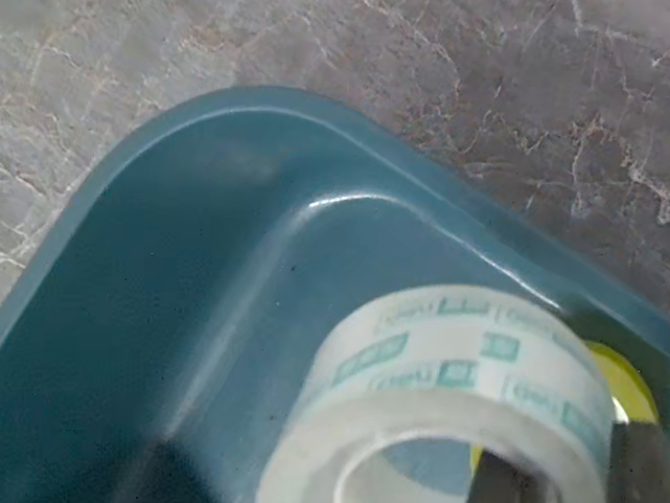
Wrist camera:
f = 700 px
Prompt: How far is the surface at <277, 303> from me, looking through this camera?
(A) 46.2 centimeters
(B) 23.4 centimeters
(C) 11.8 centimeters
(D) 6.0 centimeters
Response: B

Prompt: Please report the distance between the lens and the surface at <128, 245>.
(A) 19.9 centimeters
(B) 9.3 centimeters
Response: A

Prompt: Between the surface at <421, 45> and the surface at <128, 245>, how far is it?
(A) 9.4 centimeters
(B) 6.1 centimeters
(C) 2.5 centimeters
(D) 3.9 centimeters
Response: A

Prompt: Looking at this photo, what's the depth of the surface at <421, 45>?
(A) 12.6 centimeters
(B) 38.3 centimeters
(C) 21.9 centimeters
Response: C

